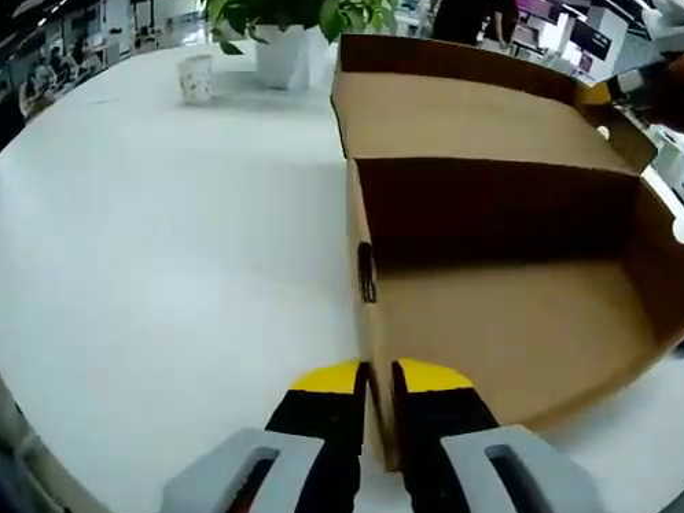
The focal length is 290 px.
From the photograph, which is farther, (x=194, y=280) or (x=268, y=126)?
(x=268, y=126)

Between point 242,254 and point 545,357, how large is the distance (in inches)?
9.37

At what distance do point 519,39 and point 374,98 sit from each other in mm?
3455

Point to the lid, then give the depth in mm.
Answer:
[482,113], 208 mm

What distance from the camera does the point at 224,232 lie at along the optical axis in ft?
0.785

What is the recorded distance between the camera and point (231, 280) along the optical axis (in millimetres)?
210

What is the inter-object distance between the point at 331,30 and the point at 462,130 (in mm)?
266

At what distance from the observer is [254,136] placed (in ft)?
1.135

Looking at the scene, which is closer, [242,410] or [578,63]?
[242,410]

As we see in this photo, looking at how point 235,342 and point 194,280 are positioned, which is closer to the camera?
point 235,342

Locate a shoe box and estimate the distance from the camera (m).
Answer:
[510,277], 0.188 m

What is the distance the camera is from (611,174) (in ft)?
0.500

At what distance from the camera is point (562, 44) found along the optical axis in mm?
2134

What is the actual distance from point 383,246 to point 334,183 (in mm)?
114

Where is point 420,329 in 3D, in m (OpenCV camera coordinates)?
(0.048, 0.047, 0.173)

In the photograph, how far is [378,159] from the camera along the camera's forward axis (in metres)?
0.156

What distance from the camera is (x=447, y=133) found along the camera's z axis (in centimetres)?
18.9

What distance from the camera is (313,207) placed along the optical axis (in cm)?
26.5

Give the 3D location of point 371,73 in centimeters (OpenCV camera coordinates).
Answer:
(2.4, -17.8, 24.2)
